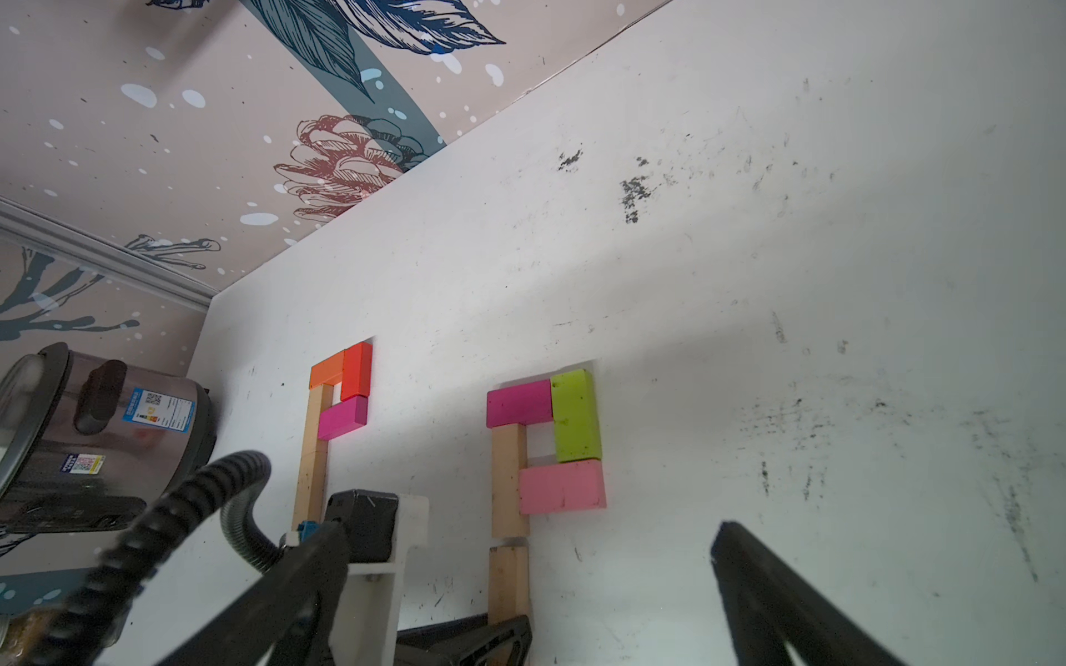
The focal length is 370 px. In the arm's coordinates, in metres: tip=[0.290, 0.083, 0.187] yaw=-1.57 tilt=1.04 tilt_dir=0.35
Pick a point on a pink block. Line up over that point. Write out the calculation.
Pink block: at (564, 487)
Going straight down, the gripper lands at: (675, 542)
Gap right in the image: about -0.065 m
Gap up in the image: about 0.031 m
Image right, in the arm's axes = (cos(yaw), sin(yaw)) = (cos(-1.57), sin(-1.57)) = (0.001, -1.000)
Image up, in the arm's axes = (-sin(yaw), cos(yaw)) = (1.000, 0.001)
Move = gap right * image right + gap up * image up = -0.065 * (0.001, -1.000) + 0.031 * (1.000, 0.001) = (0.031, 0.065) m
Goal = tip + move = (0.290, 0.083) + (0.031, 0.065) = (0.321, 0.148) m
Length of the move = sqrt(0.031^2 + 0.065^2) = 0.072 m
Already lined up (within 0.02 m)? 0.072 >= 0.02, so no
